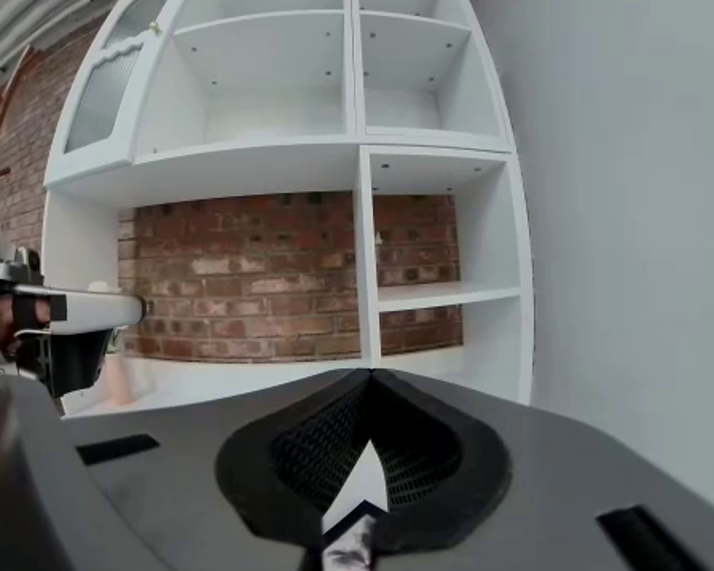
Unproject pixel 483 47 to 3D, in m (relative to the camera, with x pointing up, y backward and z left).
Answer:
(0.522, -0.337, -0.279)

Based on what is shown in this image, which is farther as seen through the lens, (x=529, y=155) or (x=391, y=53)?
(x=529, y=155)

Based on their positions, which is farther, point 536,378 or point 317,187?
point 536,378

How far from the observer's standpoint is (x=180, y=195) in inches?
20.30

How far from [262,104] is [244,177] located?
0.30 metres

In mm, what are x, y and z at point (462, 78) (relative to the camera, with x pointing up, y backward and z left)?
(488, -418, -251)

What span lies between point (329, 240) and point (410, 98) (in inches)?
19.38

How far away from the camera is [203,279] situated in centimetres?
64.7

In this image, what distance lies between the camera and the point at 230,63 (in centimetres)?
41.7

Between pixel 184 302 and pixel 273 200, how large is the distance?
40.7cm

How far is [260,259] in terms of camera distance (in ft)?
2.15

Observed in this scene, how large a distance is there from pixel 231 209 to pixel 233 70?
386 mm

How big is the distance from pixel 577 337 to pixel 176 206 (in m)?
1.26

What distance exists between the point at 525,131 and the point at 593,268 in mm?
520

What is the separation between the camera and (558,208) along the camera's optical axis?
56.2 cm

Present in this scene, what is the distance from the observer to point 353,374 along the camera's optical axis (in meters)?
0.10

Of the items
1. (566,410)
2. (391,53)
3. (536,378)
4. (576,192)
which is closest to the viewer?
(391,53)

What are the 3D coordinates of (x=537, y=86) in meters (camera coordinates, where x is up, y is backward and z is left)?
(0.628, -0.497, -0.586)

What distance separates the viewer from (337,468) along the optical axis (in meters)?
0.09

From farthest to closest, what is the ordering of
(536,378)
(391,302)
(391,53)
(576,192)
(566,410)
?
(536,378)
(566,410)
(576,192)
(391,53)
(391,302)

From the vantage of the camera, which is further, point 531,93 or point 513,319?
point 531,93

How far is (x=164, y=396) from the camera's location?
57.1 centimetres

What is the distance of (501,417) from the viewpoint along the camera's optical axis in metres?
0.06
